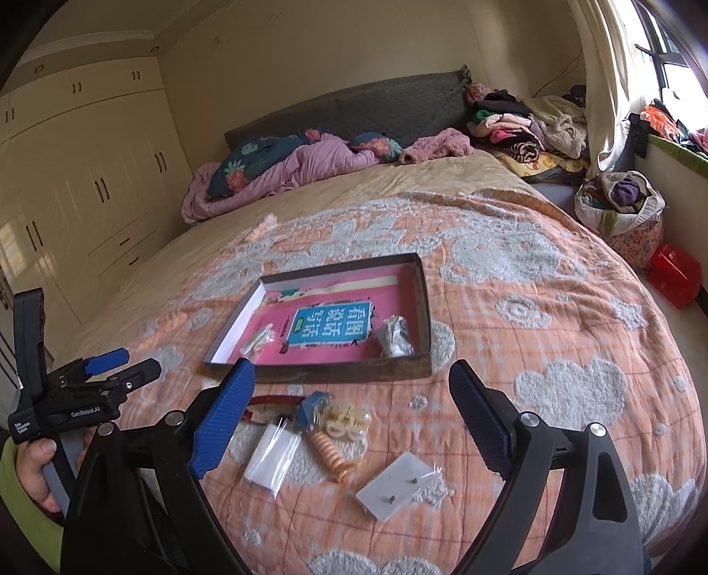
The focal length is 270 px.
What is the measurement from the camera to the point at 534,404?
20.7 centimetres

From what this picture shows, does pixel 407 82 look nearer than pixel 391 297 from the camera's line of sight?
No

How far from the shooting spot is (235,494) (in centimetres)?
21.0

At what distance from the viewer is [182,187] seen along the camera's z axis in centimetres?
238.8

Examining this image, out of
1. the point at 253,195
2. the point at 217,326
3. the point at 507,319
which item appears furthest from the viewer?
the point at 253,195

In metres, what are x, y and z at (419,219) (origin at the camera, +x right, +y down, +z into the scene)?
(0.173, -0.181, 0.662)

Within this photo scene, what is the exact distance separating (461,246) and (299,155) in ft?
4.363

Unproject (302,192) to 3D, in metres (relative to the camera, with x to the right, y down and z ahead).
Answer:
(-0.263, -0.529, 1.382)

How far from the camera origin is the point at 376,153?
146.3 cm

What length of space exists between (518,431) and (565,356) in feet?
0.855

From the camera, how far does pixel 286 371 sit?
0.997ft

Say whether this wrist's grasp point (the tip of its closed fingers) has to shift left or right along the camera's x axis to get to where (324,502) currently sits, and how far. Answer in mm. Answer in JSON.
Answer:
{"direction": "left", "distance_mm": 27}

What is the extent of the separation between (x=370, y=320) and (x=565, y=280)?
31.2 centimetres

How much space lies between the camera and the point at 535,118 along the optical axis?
1131 millimetres

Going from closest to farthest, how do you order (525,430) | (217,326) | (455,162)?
1. (525,430)
2. (217,326)
3. (455,162)

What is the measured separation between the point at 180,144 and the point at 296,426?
3284 mm

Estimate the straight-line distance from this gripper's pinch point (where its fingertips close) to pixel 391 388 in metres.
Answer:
0.176

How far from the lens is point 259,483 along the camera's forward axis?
0.686 feet

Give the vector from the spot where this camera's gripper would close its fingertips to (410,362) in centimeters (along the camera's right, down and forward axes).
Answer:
(6.0, 3.7, 14.1)

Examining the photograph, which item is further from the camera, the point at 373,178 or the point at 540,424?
the point at 373,178

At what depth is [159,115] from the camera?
1.915 m

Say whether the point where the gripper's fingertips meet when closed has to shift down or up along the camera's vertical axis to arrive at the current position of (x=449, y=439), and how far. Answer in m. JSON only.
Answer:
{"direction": "down", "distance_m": 0.102}

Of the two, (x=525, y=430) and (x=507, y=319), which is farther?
(x=507, y=319)

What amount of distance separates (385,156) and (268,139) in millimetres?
794

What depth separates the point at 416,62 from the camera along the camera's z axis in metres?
1.546

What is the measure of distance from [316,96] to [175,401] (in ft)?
7.844

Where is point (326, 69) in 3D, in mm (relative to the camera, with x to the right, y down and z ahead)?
(-214, -1862, 1719)
